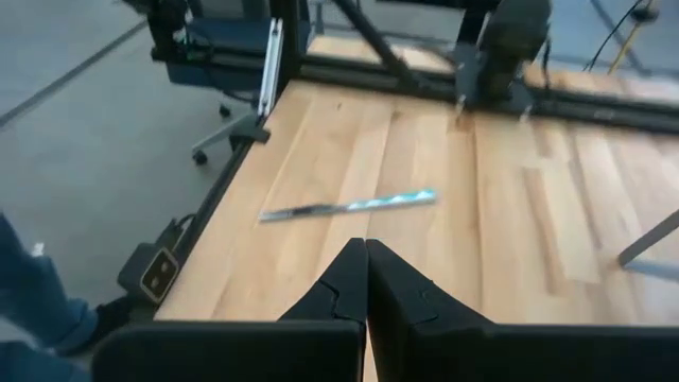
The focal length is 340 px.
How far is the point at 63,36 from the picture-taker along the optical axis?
2518 millimetres

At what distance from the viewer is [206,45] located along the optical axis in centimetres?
67.8

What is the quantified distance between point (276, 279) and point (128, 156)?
1677 mm

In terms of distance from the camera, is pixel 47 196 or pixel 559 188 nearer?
pixel 559 188

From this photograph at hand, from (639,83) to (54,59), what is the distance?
3.070 metres

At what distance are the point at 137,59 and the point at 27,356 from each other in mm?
2169

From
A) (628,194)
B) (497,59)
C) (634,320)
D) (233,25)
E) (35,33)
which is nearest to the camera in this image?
(634,320)

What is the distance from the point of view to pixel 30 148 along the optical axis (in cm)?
175.4

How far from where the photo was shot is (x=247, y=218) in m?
0.439

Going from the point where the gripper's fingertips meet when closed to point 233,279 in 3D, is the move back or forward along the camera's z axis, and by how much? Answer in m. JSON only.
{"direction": "forward", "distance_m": 0.274}

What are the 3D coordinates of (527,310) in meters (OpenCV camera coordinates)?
(0.205, 0.125, 0.366)

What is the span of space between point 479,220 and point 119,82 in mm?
2423

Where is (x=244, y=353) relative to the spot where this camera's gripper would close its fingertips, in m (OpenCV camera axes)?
(-0.020, -0.002, -0.074)

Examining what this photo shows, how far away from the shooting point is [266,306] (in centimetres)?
36.4

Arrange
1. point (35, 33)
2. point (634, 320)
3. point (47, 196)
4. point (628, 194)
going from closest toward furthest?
point (634, 320) < point (628, 194) < point (47, 196) < point (35, 33)

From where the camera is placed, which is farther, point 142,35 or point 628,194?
point 142,35

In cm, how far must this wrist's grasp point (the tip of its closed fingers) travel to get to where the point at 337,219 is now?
33.2

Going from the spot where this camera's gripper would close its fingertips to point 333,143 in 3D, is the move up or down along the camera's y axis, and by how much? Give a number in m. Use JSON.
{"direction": "up", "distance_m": 0.095}

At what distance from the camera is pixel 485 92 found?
23.02 inches

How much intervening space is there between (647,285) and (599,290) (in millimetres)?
57

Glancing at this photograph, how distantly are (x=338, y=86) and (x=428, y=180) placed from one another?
264mm

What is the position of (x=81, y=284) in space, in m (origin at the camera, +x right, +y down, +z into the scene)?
(-0.940, 0.336, 1.254)

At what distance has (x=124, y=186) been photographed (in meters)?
1.591

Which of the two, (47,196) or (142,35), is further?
(142,35)

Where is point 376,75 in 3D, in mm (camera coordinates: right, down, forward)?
(73, -217, 633)

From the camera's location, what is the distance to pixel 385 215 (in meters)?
0.444

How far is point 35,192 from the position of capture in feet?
5.100
